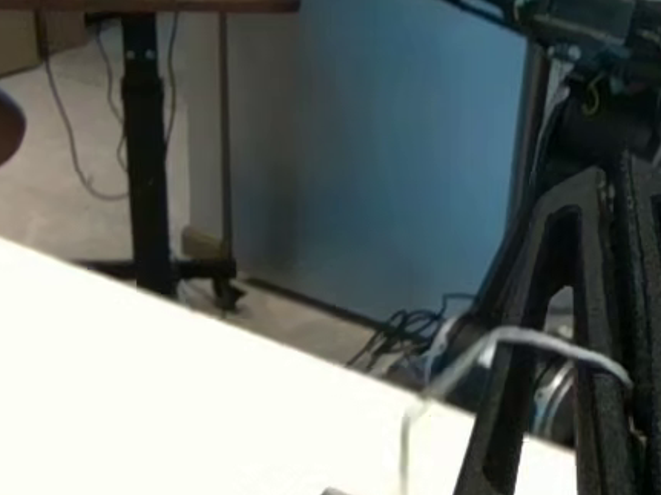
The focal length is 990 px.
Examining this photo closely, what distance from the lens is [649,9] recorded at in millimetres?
980

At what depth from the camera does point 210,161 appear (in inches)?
76.45

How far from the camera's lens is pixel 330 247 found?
1.85 meters

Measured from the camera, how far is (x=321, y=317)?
6.329 feet

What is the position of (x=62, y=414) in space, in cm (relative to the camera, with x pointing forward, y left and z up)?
(48.7, 11.8, -7.6)

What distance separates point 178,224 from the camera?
6.906 feet

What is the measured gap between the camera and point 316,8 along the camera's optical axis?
1.66 metres

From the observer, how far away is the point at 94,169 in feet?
8.24

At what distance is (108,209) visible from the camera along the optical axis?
234.7 cm

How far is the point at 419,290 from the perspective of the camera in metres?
1.76
